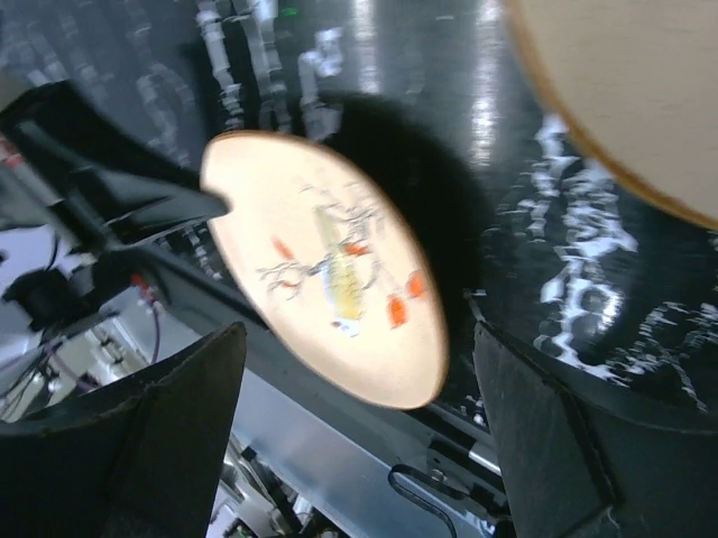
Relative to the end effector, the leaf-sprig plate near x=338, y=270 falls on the left.
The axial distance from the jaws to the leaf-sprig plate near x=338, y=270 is 3.6 inches.
